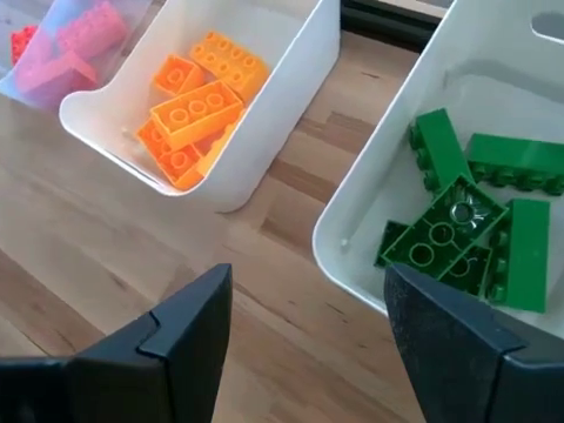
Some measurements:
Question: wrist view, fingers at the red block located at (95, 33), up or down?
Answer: Up

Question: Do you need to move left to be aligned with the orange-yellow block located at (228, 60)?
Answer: Yes

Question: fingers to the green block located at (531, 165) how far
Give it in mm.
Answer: 193 mm

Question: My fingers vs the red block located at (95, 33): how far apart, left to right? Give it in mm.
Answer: Left by 181 mm

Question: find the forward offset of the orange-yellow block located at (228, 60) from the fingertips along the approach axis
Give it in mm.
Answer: 249 mm

